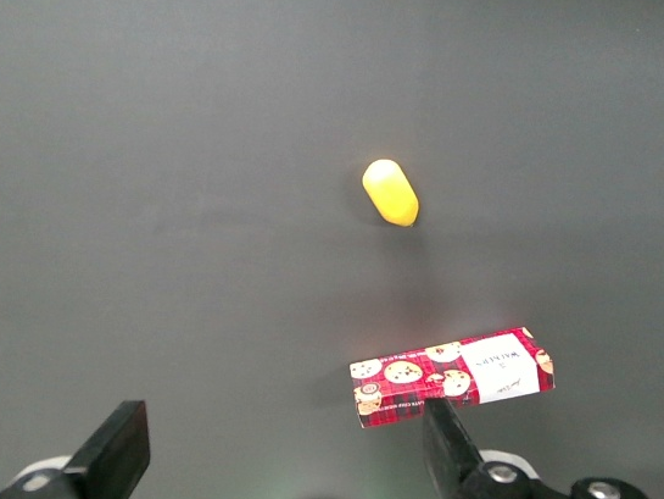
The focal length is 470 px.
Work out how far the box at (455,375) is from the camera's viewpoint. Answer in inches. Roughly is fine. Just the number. 23
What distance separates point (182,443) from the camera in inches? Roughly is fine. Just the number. 26
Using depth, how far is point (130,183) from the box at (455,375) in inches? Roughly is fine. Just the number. 18
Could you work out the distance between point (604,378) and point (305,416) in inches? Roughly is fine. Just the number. 16
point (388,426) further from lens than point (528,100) yes
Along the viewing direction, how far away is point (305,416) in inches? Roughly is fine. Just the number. 26
